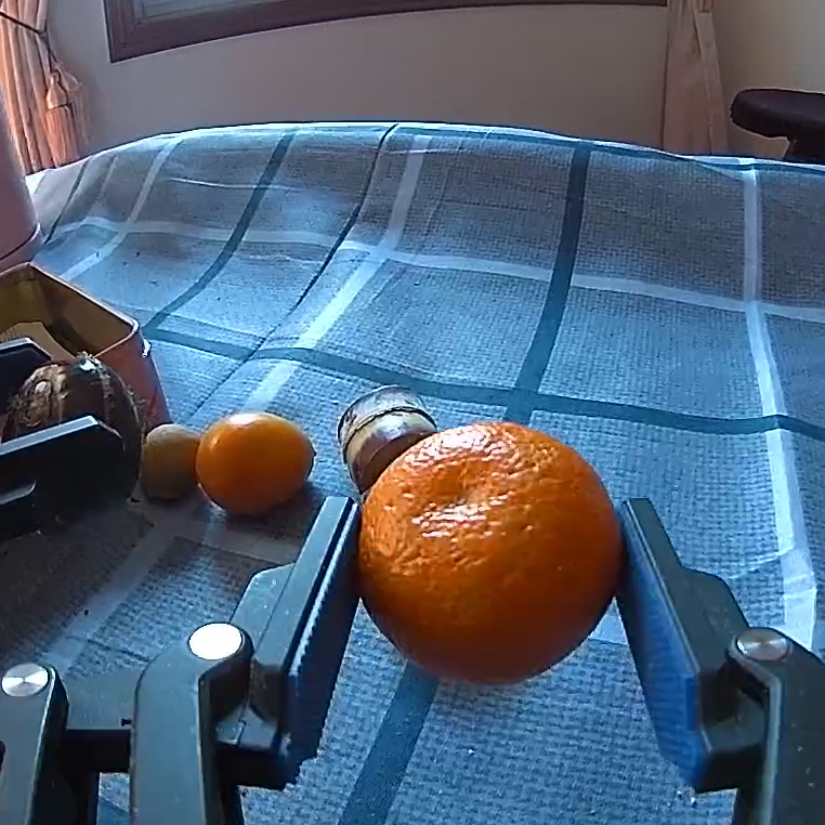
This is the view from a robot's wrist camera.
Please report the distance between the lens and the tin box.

Roughly 27.2 cm from the viewpoint.

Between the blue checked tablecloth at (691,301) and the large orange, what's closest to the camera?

the large orange

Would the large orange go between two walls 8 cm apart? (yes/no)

yes

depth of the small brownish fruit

Its depth is about 21.6 cm.

